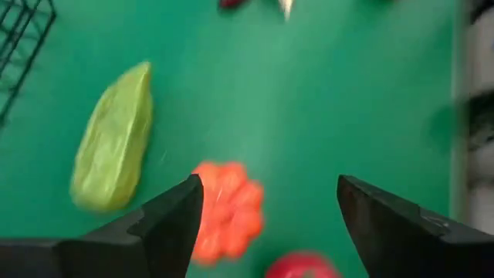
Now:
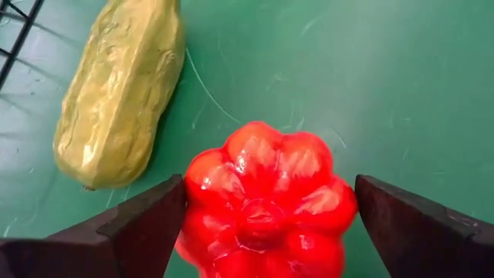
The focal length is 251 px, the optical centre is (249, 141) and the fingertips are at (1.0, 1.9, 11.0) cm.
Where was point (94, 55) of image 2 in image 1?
[101, 128]
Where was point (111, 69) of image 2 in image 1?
[114, 137]
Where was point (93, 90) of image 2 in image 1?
[102, 150]
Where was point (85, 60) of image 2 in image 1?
[92, 130]
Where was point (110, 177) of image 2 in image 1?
[116, 203]
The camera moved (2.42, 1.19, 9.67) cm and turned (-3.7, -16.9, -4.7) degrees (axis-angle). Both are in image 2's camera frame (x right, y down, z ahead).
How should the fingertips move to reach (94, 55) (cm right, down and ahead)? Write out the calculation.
Match in image 1: (101, 128)
Lens distortion: small
Without the rotation = (101, 128) rotated by (3.7, 16.9, 4.7) degrees = (189, 106)
Parallax in x = 189 − 94 = 95 px
Pixels from centre = 189 − 249 = -60 px
Depth = (focal length × move right − pixels from centre × move ahead) ÷ parallax = (251 × 2.42 − (-60) × 9.67) ÷ 95 = (607.42 − (-580.2)) ÷ 95 = 1187.62 ÷ 95 = 12.5 cm
Right of the camera = (x − centre x) × depth ÷ focal length = (94 − 249) × 12.5 ÷ 251 = -7.7 cm
Down from the camera = (y − centre y) × depth ÷ focal length = (55 − 141) × 12.5 ÷ 251 = -4.3 cm
From the fingertips = (right, down, depth) − fingertips = (-7.7, -4.3, 12.5) − (1.0, 1.9, 11.0) = (-8.7, -6.2, 1.5) cm
Between the fingers? no
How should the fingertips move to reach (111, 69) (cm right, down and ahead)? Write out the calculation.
Match in image 1: (114, 137)
Lens distortion: small
Without the rotation = (114, 137) rotated by (3.7, 16.9, 4.7) degrees = (199, 115)
Parallax in x = 199 − 111 = 88 px
Pixels from centre = 199 − 249 = -50 px
Depth = (focal length × move right − pixels from centre × move ahead) ÷ parallax = (251 × 2.42 − (-50) × 9.67) ÷ 88 = (607.42 − (-483.5)) ÷ 88 = 1090.92 ÷ 88 = 12.4 cm
Right of the camera = (x − centre x) × depth ÷ focal length = (111 − 249) × 12.4 ÷ 251 = -6.8 cm
Down from the camera = (y − centre y) × depth ÷ focal length = (69 − 141) × 12.4 ÷ 251 = -3.6 cm
From the fingertips = (right, down, depth) − fingertips = (-6.8, -3.6, 12.4) − (1.0, 1.9, 11.0) = (-7.8, -5.5, 1.4) cm
Between the fingers? no
